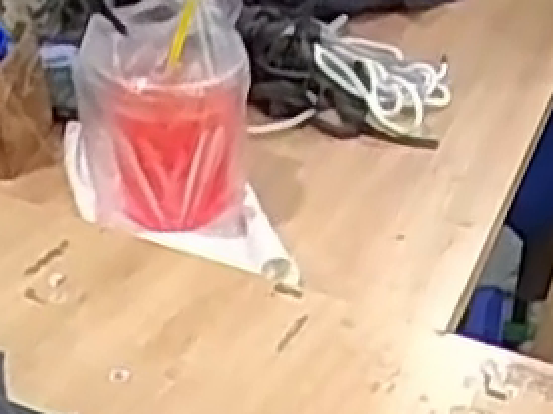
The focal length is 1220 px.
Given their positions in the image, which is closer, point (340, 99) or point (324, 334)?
point (324, 334)

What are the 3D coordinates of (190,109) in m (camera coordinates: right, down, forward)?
(-0.063, -0.071, 0.907)

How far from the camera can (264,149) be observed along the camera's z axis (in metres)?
1.065

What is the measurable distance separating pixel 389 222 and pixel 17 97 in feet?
1.027

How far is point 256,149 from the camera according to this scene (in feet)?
3.469

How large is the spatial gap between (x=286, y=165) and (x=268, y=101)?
0.083 metres

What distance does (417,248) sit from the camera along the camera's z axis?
0.951m

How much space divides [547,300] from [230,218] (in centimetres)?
91.1

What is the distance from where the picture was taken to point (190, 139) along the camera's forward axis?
36.43 inches

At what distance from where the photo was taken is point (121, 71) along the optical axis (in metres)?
0.891

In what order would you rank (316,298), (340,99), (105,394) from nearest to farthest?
1. (105,394)
2. (316,298)
3. (340,99)

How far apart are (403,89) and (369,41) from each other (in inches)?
4.39

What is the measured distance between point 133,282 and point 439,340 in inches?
8.26

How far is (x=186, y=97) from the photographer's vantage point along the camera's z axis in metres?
0.898

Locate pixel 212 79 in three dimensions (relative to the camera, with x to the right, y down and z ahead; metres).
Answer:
(-0.046, -0.092, 0.895)

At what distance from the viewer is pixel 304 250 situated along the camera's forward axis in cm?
94.1

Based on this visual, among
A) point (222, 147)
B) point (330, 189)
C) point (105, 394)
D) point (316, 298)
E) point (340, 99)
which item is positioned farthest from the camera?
point (340, 99)

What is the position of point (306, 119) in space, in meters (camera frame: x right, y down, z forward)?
(0.027, -0.078, 1.104)

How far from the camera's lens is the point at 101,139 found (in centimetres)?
94.5

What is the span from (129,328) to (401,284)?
0.680 ft

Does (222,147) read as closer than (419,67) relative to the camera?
Yes

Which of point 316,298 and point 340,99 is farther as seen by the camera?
point 340,99

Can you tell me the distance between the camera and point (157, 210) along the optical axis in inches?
37.43
